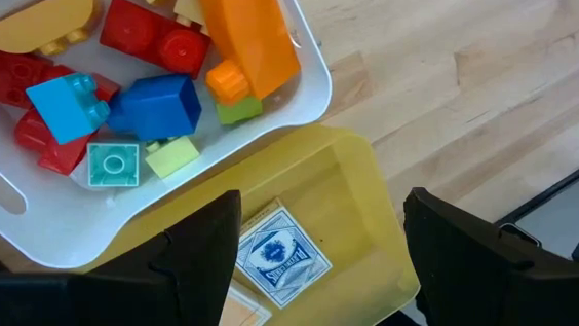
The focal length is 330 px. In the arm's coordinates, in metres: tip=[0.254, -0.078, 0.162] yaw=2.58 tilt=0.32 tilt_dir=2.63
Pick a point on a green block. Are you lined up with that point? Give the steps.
Green block: pixel (248, 108)
Spot straight below the gripper: (244, 110)
Gap right in the image ≈ 0.003 m
Gap up in the image ≈ 0.001 m
Image right, in the arm's axes = (cos(yaw), sin(yaw)) = (cos(2.58), sin(2.58)) = (-0.846, 0.533)
Image up, in the arm's axes = (-sin(yaw), cos(yaw)) = (-0.533, -0.846)
Move = gap right · image right + gap up · image up = 0.003 · (-0.846, 0.533) + 0.001 · (-0.533, -0.846) = (-0.003, 0.001) m
Goal = tip + move = (0.254, -0.078) + (-0.003, 0.001) = (0.251, -0.077) m
Length of the move = √((-0.003)² + 0.001²) = 0.003 m
Lined up (within 0.02 m)? 0.003 < 0.02, so yes
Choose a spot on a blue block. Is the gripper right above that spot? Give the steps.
Blue block: pixel (73, 111)
Spot straight below the gripper: (244, 110)
Gap right in the image ≈ -0.096 m
Gap up in the image ≈ 0.013 m
Image right, in the arm's axes = (cos(yaw), sin(yaw)) = (cos(2.58), sin(2.58)) = (-0.846, 0.533)
Image up, in the arm's axes = (-sin(yaw), cos(yaw)) = (-0.533, -0.846)
Move = gap right · image right + gap up · image up = -0.096 · (-0.846, 0.533) + 0.013 · (-0.533, -0.846) = (0.074, -0.062) m
Goal = tip + move = (0.254, -0.078) + (0.074, -0.062) = (0.328, -0.140) m
Length of the move = √(0.074² + (-0.062)²) = 0.097 m
Lined up (within 0.02 m)? 0.097 ≥ 0.02, so no
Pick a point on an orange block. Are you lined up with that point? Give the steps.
Orange block: pixel (241, 11)
Spot straight below the gripper: (244, 110)
Gap right in the image ≈ -0.005 m
Gap up in the image ≈ 0.062 m
Image right, in the arm's axes = (cos(yaw), sin(yaw)) = (cos(2.58), sin(2.58)) = (-0.846, 0.533)
Image up, in the arm's axes = (-sin(yaw), cos(yaw)) = (-0.533, -0.846)
Move = gap right · image right + gap up · image up = -0.005 · (-0.846, 0.533) + 0.062 · (-0.533, -0.846) = (-0.029, -0.055) m
Goal = tip + move = (0.254, -0.078) + (-0.029, -0.055) = (0.225, -0.133) m
Length of the move = √((-0.029)² + (-0.055)²) = 0.062 m
Lined up (within 0.02 m)? 0.062 ≥ 0.02, so no
